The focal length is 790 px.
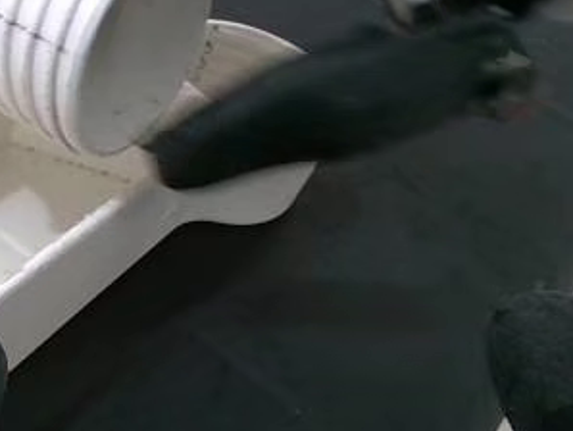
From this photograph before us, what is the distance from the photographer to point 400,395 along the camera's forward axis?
24.6 centimetres

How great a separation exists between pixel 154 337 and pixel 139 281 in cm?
2.1

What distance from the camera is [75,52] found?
0.131 metres

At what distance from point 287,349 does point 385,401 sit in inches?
1.31

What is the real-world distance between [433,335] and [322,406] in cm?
5.6

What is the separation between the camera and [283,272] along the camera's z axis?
265mm

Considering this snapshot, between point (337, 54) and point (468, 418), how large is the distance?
0.144m

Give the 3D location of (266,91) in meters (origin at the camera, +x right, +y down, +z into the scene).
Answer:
(-0.004, -0.022, 0.143)

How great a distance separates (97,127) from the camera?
15.0cm

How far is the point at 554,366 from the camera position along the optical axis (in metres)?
0.088

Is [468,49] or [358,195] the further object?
[358,195]

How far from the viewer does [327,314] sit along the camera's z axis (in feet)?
0.848

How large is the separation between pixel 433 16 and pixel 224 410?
11.8 cm

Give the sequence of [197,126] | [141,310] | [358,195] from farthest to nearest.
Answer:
1. [358,195]
2. [141,310]
3. [197,126]

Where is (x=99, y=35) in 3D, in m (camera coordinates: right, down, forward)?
(-0.032, -0.031, 0.132)

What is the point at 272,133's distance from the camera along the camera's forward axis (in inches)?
5.60

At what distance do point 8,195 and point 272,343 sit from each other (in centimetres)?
9.1

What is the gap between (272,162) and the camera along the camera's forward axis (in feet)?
0.478

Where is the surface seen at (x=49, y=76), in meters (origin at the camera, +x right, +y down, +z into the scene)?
(-0.042, -0.024, 0.135)

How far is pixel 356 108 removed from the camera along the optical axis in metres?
0.144

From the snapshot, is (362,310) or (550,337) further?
(362,310)

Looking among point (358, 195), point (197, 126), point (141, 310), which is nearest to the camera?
point (197, 126)

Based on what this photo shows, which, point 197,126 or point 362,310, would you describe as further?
point 362,310
